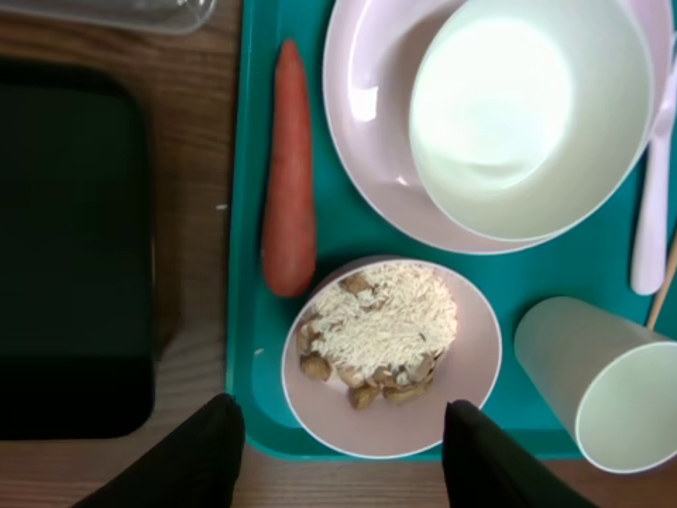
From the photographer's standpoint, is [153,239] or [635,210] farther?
[635,210]

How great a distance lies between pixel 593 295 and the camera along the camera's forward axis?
301 mm

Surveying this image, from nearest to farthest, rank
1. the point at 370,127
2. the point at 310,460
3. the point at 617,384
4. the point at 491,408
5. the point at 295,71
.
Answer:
the point at 295,71, the point at 370,127, the point at 617,384, the point at 310,460, the point at 491,408

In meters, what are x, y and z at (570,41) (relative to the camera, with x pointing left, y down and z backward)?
(-0.120, -0.110, -0.235)

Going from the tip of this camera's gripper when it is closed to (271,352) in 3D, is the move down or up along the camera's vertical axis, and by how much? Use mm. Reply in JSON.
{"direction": "down", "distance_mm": 26}

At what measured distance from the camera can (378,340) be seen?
26.0cm

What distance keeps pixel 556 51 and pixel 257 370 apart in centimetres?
24.9

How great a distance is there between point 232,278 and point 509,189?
165mm

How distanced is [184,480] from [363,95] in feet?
0.699

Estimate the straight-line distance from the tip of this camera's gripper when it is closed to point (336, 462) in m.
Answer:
0.248

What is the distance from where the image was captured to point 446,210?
0.726 feet

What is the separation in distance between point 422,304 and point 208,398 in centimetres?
14.8

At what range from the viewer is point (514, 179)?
262mm

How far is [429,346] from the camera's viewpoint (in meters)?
0.274

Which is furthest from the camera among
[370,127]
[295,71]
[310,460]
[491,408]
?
[491,408]

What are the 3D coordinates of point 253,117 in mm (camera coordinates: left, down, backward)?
(43, -69, -232)

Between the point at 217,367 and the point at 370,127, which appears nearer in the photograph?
the point at 370,127

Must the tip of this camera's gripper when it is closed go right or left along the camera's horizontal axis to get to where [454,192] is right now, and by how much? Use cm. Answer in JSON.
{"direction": "right", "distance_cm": 6.4}

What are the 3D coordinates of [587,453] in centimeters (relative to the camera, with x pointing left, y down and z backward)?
(-12.7, 10.2, -23.0)

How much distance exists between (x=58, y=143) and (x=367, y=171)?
6.34 inches

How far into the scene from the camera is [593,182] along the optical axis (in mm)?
233

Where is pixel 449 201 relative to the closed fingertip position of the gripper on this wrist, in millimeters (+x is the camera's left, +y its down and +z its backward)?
(-58, -62, -145)

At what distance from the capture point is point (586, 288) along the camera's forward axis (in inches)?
11.76

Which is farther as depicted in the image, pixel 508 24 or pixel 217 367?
pixel 217 367

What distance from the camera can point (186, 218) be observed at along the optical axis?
256 millimetres

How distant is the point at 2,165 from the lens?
0.774ft

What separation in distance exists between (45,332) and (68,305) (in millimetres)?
22
